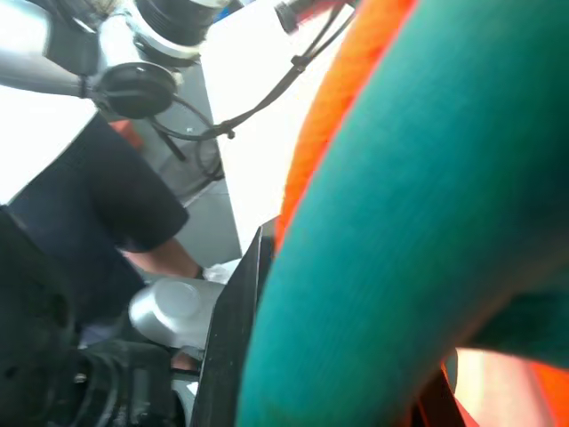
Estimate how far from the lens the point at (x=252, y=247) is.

8.1 centimeters

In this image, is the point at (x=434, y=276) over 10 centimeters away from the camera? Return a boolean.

False

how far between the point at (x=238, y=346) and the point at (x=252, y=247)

2.3 centimeters

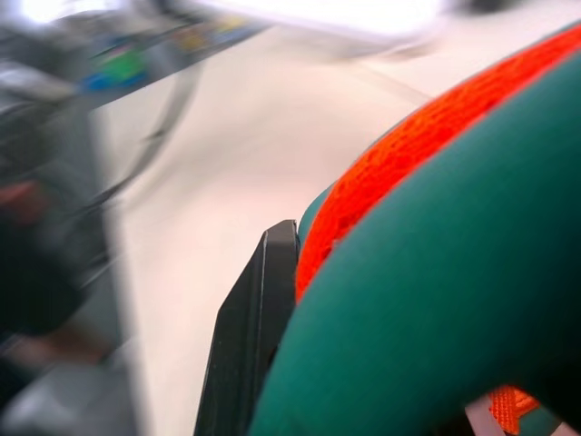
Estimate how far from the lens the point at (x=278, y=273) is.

6.9 centimeters

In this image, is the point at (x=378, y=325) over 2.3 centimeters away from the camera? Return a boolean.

True

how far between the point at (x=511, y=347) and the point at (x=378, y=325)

1.9 centimeters

